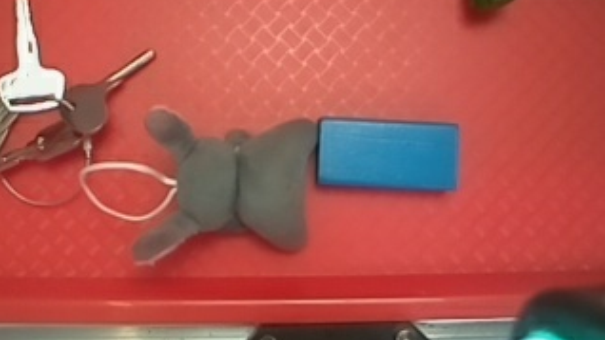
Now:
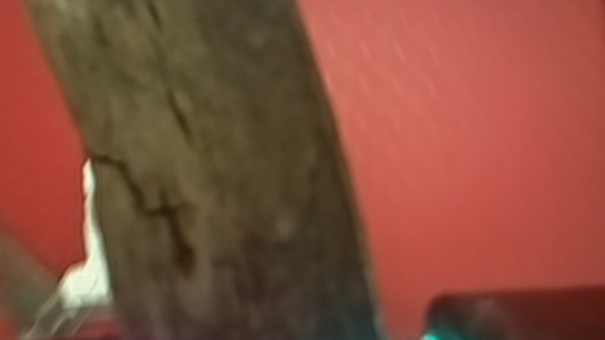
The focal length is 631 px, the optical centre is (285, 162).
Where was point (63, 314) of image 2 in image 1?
[1, 115]
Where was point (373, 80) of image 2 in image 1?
out of view
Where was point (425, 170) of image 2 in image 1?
out of view
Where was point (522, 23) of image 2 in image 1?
out of view
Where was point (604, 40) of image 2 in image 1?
out of view
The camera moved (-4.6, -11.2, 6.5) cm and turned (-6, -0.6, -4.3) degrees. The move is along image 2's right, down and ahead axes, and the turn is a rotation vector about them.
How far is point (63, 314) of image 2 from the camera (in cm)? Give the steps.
Match in image 1: (1, 115)
Lens distortion: small
Corrected for the turn = (1, 115) rotated by (6, 0.6, 4.3) degrees = (12, 27)
Parallax in y = 27 − 314 = -287 px
Pixels from centre = 27 − 162 = -135 px
Depth = (focal length × move down − pixels from centre × move ahead) / parallax = (631 × (-11.2) − (-135) × 6.5) / (-287) = (-7067.2 − (-877.5)) / (-287) = -6189.7 / (-287) = 21.6 cm
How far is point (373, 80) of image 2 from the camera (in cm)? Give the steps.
Match in image 1: out of view, so can't triangulate
Depth ≈ 21.0 cm
